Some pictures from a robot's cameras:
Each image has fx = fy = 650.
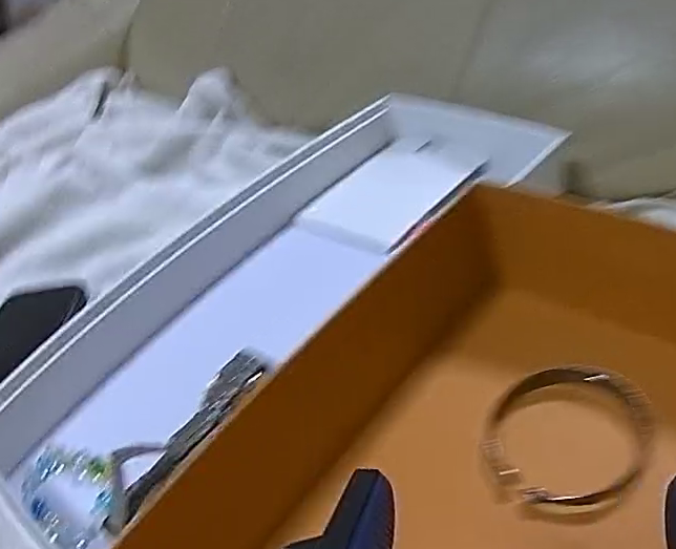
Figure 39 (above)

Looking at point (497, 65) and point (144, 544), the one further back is point (497, 65).
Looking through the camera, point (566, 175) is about 39 centimetres away.
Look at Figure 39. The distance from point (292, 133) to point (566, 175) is 23 centimetres.
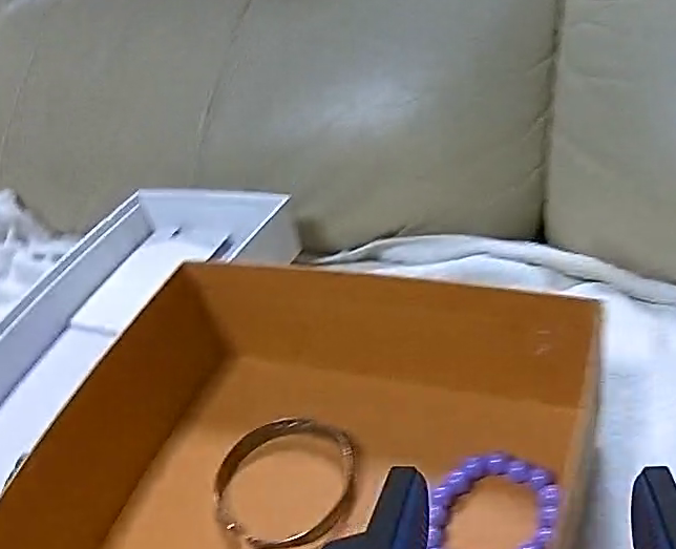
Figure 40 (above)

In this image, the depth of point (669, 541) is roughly 8 centimetres.
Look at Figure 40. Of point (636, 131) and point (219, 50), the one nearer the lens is point (636, 131).
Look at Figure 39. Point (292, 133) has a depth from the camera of 52 centimetres.
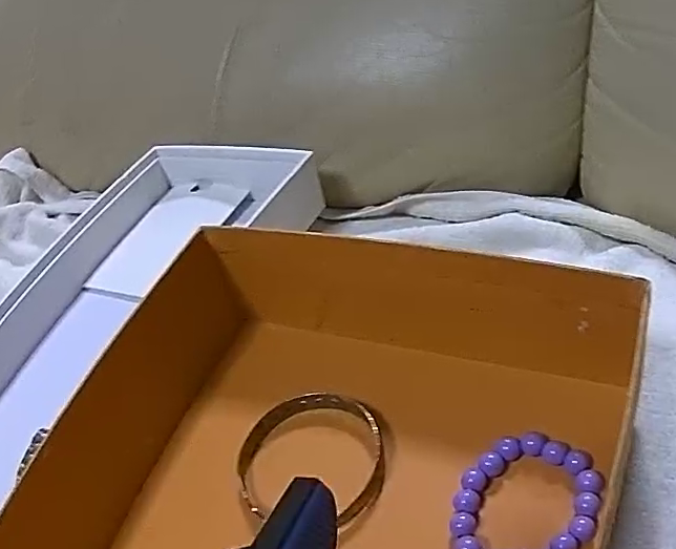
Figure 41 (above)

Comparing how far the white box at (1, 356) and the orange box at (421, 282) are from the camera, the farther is the white box.
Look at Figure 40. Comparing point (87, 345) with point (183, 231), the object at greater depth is point (183, 231).
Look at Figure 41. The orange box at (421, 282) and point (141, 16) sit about 38 centimetres from each other.
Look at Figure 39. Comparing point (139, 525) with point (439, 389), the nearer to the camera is point (139, 525).
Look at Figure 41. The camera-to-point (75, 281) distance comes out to 39 centimetres.
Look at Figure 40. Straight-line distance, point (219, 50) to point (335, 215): 17 centimetres.
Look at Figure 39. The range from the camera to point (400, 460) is 24 centimetres.
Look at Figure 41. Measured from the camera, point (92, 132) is 51 centimetres away.
